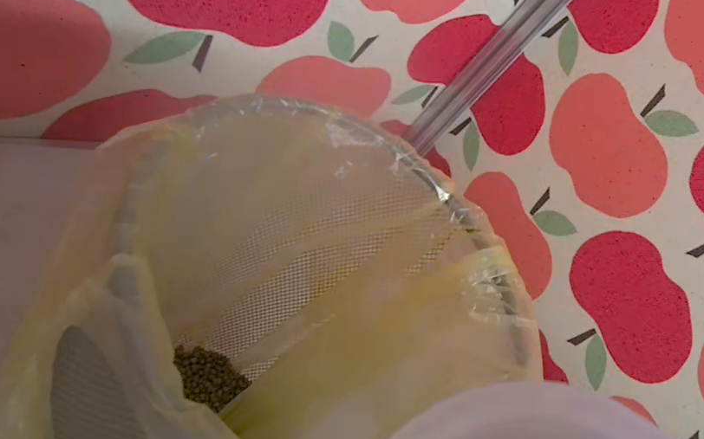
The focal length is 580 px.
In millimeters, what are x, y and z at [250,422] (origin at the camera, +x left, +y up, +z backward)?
(62, -131, -456)

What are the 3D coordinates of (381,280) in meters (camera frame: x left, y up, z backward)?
(-0.025, -0.040, -0.425)

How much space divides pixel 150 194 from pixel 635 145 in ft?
1.93

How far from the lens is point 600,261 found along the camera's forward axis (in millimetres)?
710

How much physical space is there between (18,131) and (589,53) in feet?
1.99

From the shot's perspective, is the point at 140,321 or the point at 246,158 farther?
the point at 246,158

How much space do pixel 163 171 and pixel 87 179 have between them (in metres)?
0.03

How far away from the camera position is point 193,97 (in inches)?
26.40

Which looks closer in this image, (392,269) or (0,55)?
(392,269)

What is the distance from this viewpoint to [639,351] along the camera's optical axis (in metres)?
0.68

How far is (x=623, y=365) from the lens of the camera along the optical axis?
69.4cm

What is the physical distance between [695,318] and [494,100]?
39.8 cm

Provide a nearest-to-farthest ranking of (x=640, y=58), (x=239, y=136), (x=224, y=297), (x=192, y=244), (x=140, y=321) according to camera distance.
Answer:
(x=140, y=321), (x=239, y=136), (x=192, y=244), (x=224, y=297), (x=640, y=58)

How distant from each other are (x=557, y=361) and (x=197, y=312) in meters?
0.49

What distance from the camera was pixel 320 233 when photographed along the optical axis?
436 millimetres

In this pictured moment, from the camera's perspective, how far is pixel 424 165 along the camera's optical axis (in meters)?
0.40

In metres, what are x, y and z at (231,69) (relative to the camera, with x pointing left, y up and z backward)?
(0.114, 0.147, -0.657)

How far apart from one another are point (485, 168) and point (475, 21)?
20.3cm

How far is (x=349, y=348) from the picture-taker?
430 millimetres

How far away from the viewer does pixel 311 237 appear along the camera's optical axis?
0.44m

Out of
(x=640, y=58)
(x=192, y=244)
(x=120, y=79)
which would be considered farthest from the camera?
(x=640, y=58)

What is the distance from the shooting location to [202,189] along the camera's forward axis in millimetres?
352

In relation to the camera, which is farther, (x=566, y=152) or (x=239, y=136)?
(x=566, y=152)
